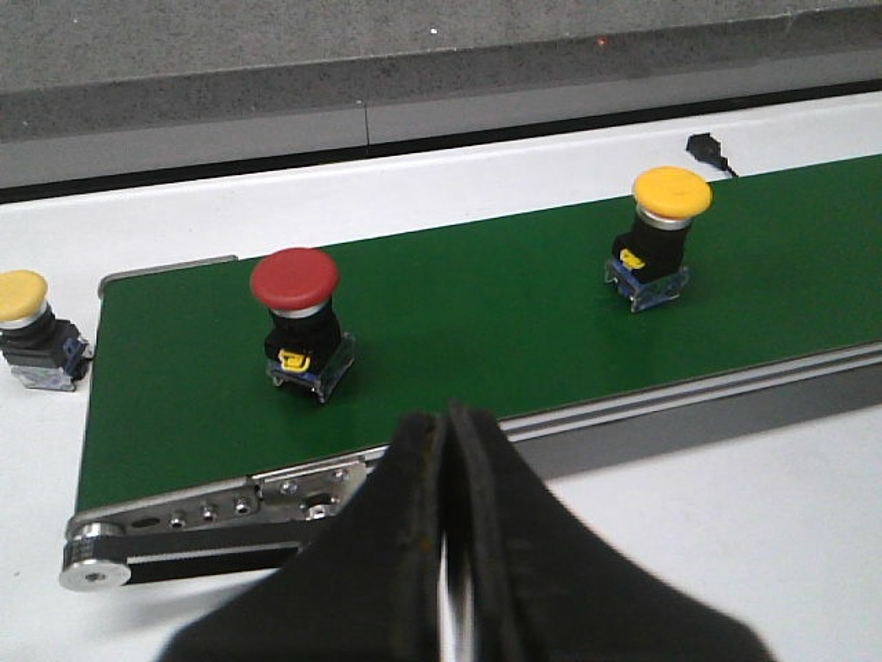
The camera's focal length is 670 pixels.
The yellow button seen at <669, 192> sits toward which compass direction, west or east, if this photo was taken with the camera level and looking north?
East.
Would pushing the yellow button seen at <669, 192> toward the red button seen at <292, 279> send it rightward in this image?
No.
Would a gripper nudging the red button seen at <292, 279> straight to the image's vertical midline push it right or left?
Right.
